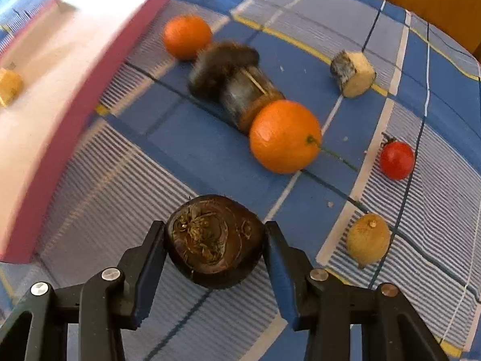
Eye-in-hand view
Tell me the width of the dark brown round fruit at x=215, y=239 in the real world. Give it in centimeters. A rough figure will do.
4 centimeters
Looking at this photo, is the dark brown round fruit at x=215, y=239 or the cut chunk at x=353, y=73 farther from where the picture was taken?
the cut chunk
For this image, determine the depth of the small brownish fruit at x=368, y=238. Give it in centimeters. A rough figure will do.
11 centimeters
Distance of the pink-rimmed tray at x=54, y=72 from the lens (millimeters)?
204 millimeters
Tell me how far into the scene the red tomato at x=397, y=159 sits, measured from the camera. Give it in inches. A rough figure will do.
5 inches
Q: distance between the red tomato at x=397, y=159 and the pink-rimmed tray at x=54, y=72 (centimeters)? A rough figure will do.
30 centimeters
